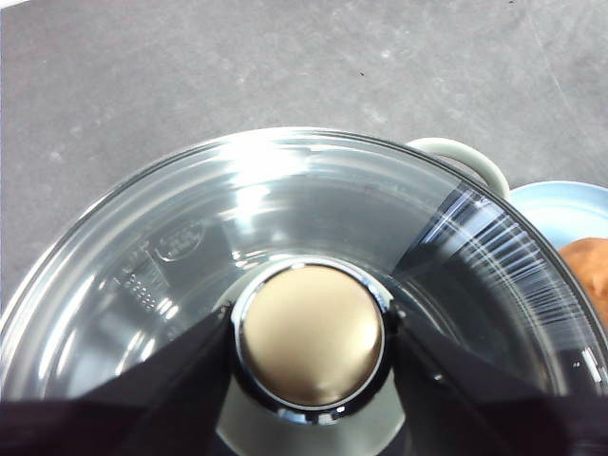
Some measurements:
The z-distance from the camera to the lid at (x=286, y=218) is 21.8 cm.
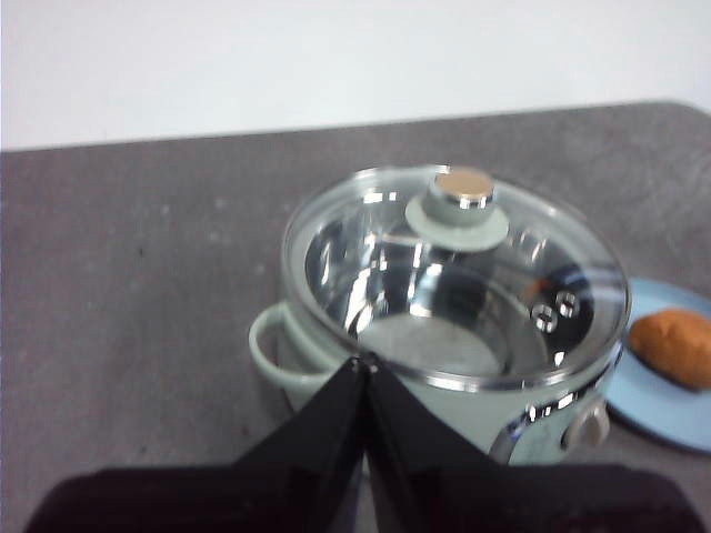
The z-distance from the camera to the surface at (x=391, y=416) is 9.4 cm.
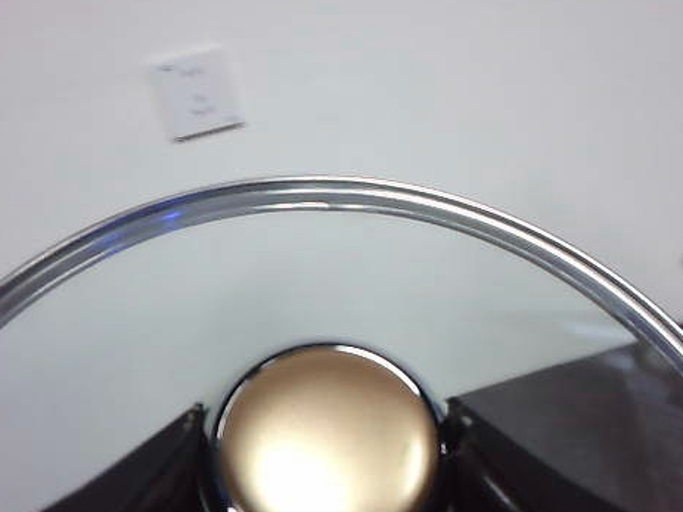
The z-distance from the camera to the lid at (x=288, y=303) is 78.1 cm.
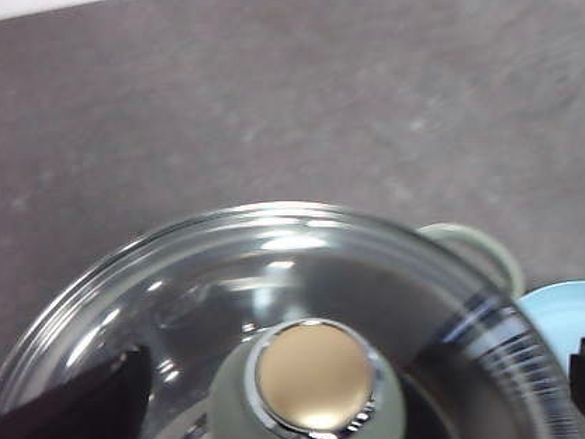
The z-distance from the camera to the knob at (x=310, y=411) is 21.0 cm.
